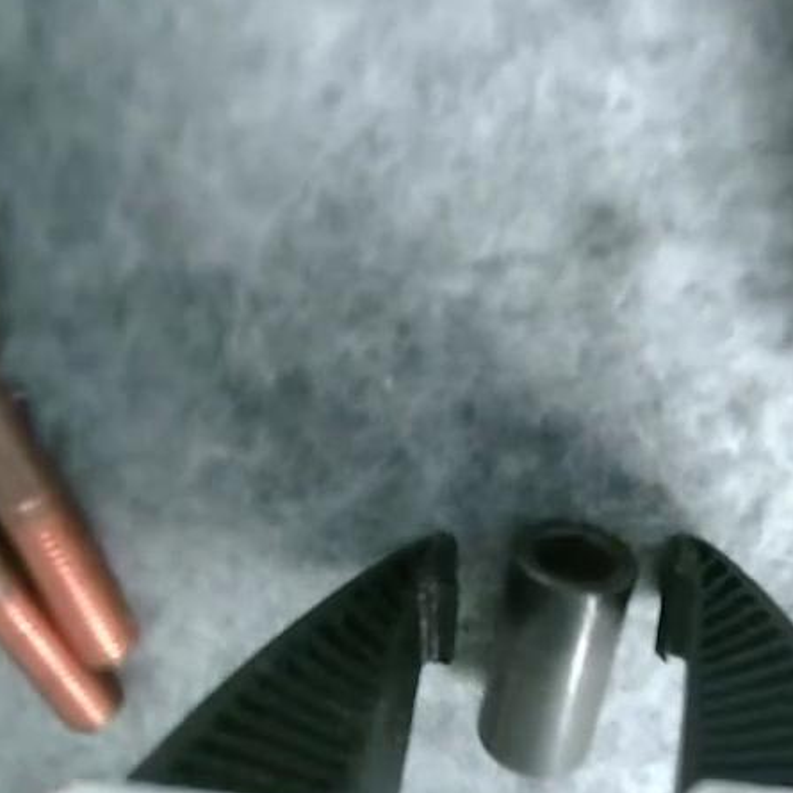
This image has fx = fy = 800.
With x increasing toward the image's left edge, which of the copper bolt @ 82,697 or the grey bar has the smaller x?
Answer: The grey bar.
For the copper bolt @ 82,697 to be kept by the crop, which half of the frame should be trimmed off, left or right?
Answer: Right.
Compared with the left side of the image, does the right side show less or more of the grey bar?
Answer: More.
